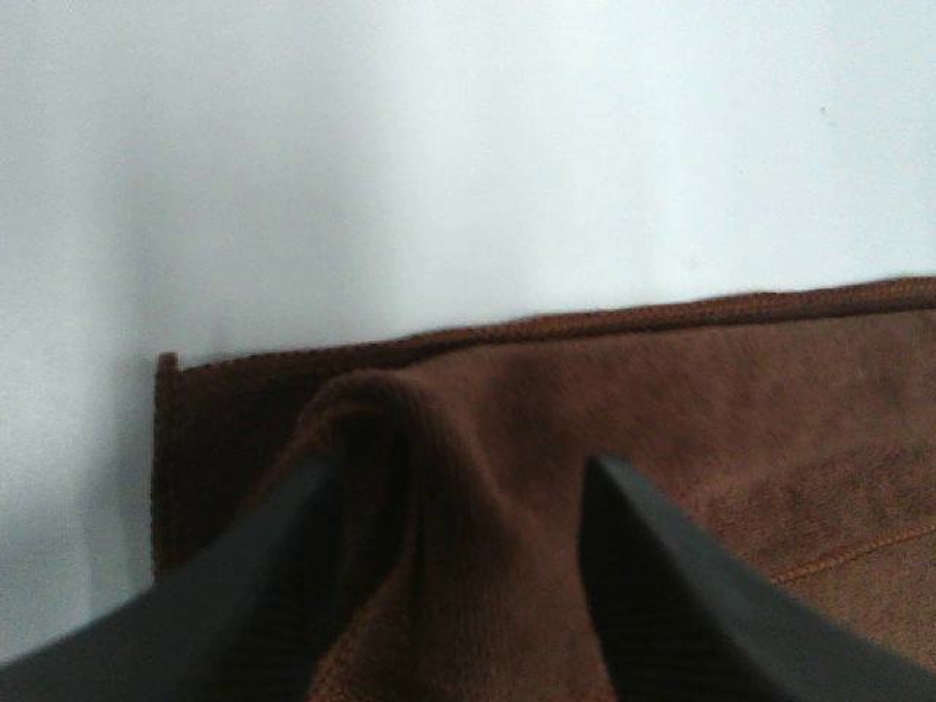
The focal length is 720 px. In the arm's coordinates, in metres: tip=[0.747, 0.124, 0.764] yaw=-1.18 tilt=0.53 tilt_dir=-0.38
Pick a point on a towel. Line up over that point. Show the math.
Towel: pixel (778, 410)
Spot straight below the gripper: (447, 498)
Gap right in the image ~ 0.110 m
Gap up in the image ~ 0.009 m
Image right, in the arm's axes = (cos(yaw), sin(yaw)) = (cos(-1.18), sin(-1.18)) = (0.381, -0.925)
Image up, in the arm's axes = (-sin(yaw), cos(yaw)) = (0.925, 0.381)
Move = gap right * image right + gap up * image up = 0.110 * (0.381, -0.925) + 0.009 * (0.925, 0.381) = (0.050, -0.098) m
Target = tip + move = (0.747, 0.124) + (0.050, -0.098) = (0.797, 0.026) m
Distance to move = sqrt(0.050**2 + (-0.098)**2) = 0.110 m
Lined up before the move (within 0.02 m)? 0.110 >= 0.02, so no
